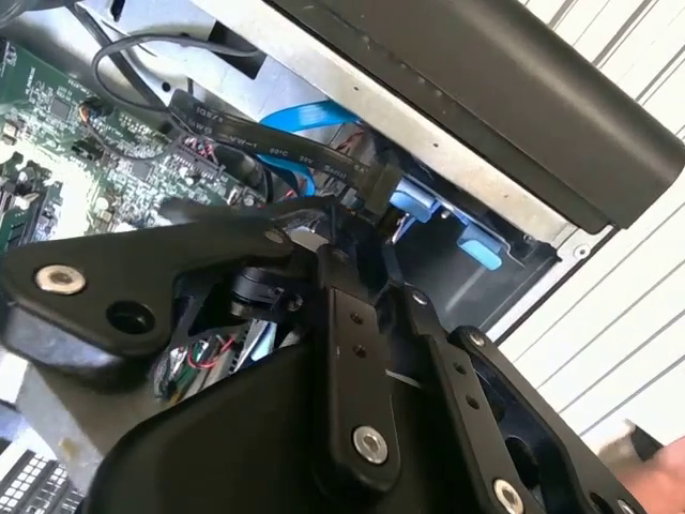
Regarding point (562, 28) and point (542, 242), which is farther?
point (562, 28)

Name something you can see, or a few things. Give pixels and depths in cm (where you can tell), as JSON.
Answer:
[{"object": "black plug", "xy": [377, 191], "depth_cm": 12.0}, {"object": "blue cable", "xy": [316, 116]}]

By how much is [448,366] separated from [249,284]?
0.168 feet

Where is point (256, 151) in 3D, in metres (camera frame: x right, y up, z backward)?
(-0.022, 0.027, -0.109)

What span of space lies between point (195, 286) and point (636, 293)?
360 mm

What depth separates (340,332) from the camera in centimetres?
8.8

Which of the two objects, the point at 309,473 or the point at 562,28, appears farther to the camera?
the point at 562,28

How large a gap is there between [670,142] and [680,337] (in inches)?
12.08

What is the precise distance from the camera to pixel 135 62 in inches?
10.63

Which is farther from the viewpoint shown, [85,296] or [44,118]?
[44,118]

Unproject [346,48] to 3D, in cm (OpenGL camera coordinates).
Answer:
(0.1, 5.6, -11.5)

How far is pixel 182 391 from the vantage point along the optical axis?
0.972 feet

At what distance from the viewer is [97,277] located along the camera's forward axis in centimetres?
7.3

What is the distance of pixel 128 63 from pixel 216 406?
27.4 cm

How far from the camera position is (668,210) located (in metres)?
0.30

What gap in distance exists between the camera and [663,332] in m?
0.35

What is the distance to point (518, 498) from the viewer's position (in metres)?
0.07

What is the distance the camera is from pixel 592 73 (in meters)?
0.12
